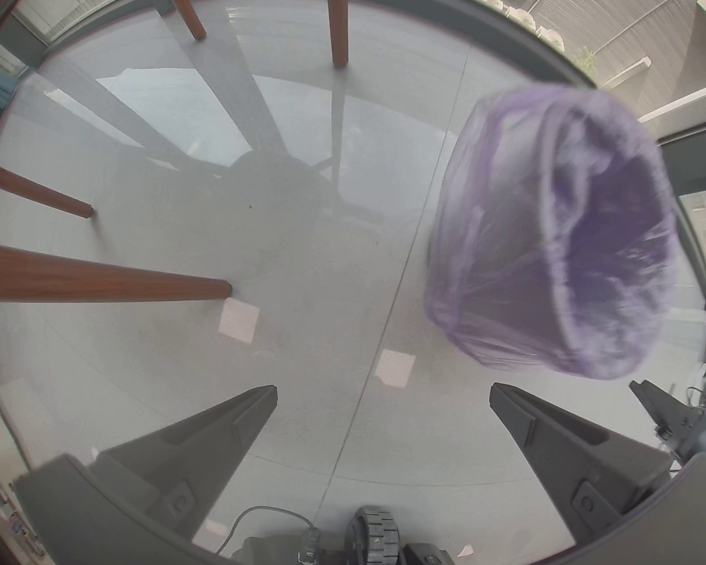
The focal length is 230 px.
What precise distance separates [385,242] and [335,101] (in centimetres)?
24.5

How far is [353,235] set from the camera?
1.066ft

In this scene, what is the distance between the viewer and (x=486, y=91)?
318 millimetres

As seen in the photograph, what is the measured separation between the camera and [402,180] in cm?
32.3

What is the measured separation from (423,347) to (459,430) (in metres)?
0.190

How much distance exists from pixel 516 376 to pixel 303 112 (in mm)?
587

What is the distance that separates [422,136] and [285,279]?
1.006 ft

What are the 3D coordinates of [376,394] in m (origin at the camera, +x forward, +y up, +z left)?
(0.341, -0.176, -0.034)

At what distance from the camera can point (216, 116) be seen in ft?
0.995

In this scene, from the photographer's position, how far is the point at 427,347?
13.35 inches

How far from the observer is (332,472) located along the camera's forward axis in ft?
1.137

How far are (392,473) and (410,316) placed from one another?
12.00 inches

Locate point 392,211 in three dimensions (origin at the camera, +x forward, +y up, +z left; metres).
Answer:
(0.325, 0.103, -0.057)

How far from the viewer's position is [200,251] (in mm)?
317

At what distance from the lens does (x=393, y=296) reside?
33.2cm

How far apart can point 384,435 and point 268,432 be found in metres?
0.193

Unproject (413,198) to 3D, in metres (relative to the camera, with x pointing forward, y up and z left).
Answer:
(0.325, 0.126, -0.089)

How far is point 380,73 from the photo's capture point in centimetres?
31.0
